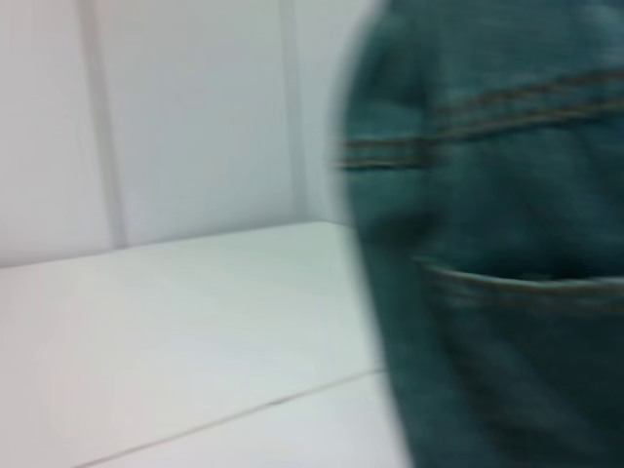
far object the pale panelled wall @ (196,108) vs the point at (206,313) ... The pale panelled wall @ (196,108).
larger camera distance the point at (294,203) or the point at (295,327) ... The point at (294,203).
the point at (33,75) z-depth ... 80cm.
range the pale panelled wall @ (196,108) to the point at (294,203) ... 27cm.
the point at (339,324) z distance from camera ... 57cm.
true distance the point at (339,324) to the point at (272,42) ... 58cm.
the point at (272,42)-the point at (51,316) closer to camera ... The point at (51,316).
